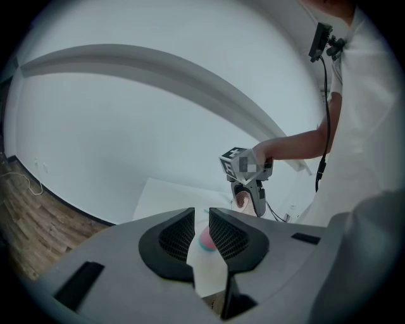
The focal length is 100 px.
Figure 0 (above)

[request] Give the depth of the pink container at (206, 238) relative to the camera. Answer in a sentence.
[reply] That's 0.279 m.
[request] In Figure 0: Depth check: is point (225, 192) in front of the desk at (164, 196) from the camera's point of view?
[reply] No
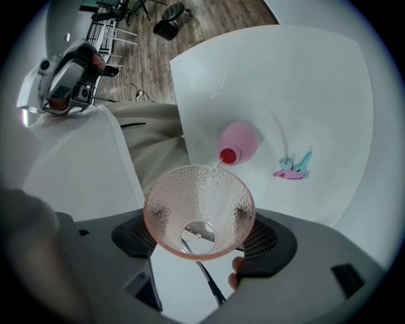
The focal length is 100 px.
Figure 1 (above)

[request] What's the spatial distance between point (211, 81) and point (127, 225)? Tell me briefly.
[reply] About 0.309 m, straight-line.
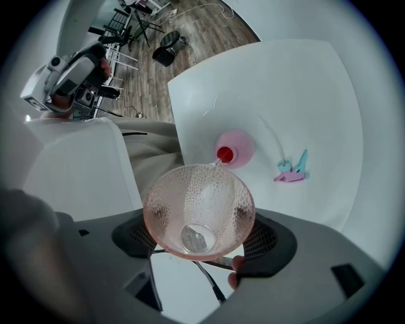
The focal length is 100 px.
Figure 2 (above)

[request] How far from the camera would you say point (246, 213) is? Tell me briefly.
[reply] Close to 0.061 m.
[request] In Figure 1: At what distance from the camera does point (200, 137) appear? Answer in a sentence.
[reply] I'd say 0.295 m.
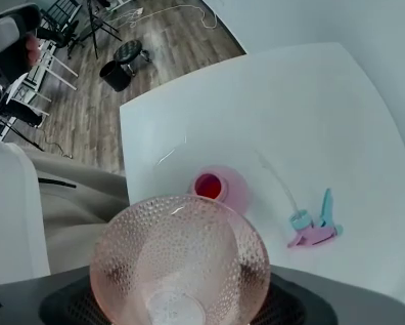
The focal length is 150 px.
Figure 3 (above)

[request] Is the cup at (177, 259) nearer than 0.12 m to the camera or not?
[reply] Yes
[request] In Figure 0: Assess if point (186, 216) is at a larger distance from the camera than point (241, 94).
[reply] No
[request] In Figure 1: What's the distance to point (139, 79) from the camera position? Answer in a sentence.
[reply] Its depth is about 1.233 m.
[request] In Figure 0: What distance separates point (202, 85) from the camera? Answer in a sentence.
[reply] The camera is 0.545 m from point (202, 85).
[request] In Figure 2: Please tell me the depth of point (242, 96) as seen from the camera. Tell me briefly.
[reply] 0.218 m from the camera.
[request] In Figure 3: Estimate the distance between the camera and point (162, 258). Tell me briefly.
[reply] Somewhere near 0.065 m.
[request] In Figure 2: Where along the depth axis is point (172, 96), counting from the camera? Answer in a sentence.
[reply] Point (172, 96) sits about 0.308 m away.
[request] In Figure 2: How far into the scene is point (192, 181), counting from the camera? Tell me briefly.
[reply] Around 0.075 m.
